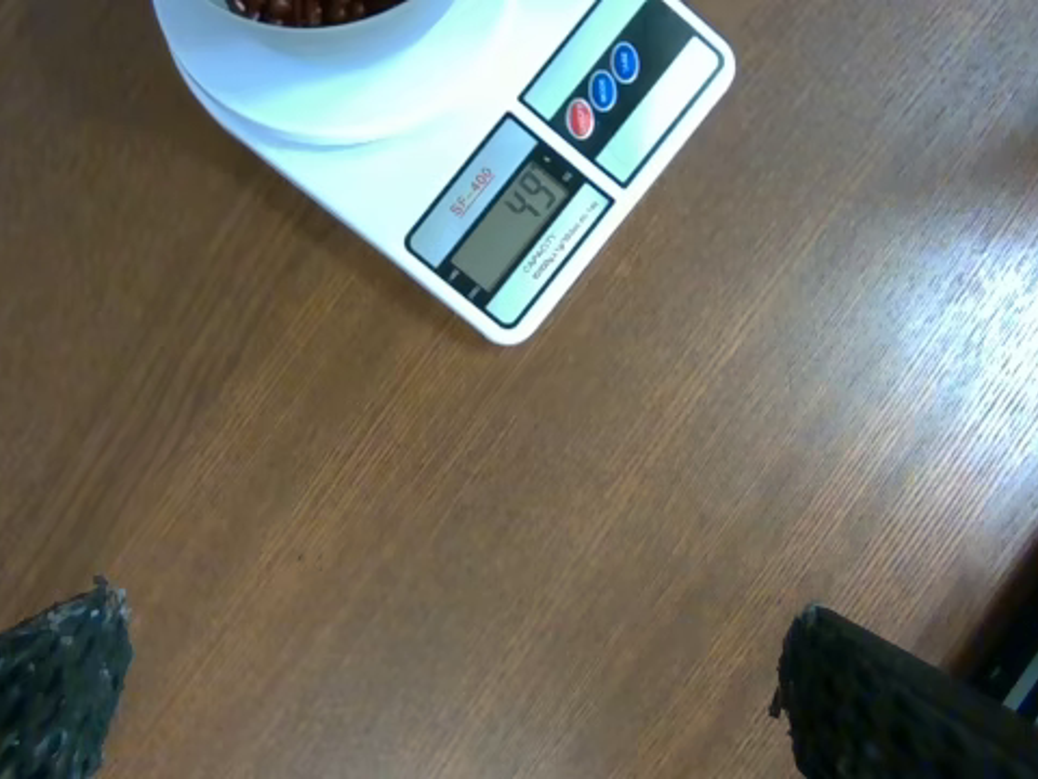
the display width across: 2.1 centimetres
measured depth of the display: 27.9 centimetres
length of the display: 5.1 centimetres
spatial distance the scale at <476, 122> to the blue MODE button at <626, 63>: 6.5 centimetres
the blue MODE button at <626, 63> camera depth: 28.0 centimetres
